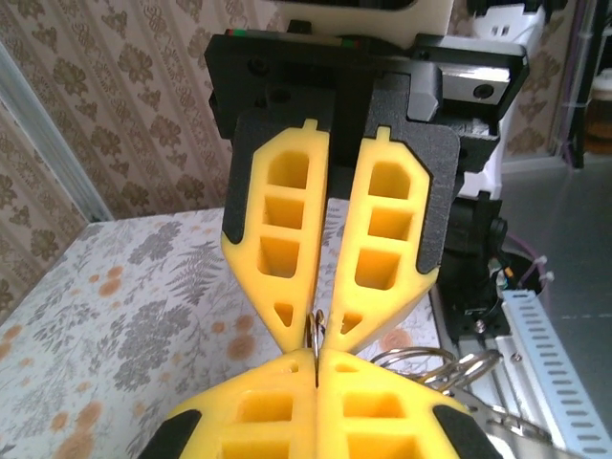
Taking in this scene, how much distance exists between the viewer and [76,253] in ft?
2.491

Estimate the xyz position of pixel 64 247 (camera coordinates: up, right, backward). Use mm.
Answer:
(-38, -543, -820)

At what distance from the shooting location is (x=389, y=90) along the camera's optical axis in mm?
105

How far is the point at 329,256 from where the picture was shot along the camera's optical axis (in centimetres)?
60.8

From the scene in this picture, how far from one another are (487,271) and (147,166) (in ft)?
2.320

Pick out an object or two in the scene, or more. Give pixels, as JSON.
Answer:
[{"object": "keyring", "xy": [317, 331]}]

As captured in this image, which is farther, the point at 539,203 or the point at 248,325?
the point at 539,203

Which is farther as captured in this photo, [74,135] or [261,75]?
[74,135]

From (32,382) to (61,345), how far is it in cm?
5.9

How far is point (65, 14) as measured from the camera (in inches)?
25.10

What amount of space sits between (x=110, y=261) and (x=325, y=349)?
2.421 feet

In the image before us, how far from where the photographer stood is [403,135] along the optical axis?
4.00 inches

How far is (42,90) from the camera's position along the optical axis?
2.386 feet

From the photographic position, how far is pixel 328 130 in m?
0.105

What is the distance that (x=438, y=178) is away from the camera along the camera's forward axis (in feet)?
0.326

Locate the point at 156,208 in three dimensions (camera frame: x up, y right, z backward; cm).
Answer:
(5.1, -36.8, -89.5)

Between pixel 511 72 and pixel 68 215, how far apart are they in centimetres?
95.2

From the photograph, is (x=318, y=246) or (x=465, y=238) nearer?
(x=318, y=246)
